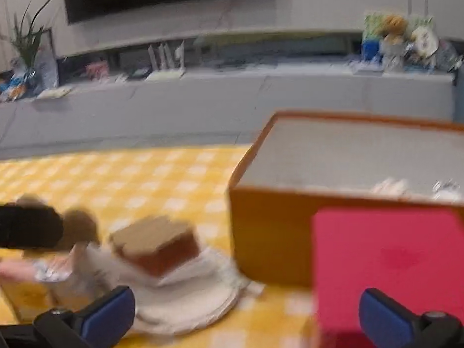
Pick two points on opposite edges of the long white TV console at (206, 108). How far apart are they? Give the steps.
Real size ≈ 32.8 cm
Edge pixels: (204, 69), (208, 132)
Size in the image = √((208 − 204)² + (132 − 69)²) = 63 px
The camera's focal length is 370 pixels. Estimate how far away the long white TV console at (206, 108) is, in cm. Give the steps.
Depth = focal length × real size / size in the image = 370 × 32.8 / 63 = 192.6 cm
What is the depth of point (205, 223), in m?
0.484
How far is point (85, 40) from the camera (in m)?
1.937
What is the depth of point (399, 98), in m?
1.665
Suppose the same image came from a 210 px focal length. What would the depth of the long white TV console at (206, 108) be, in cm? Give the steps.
Depth = focal length × real size / size in the image = 210 × 32.8 / 63 = 109.3 cm
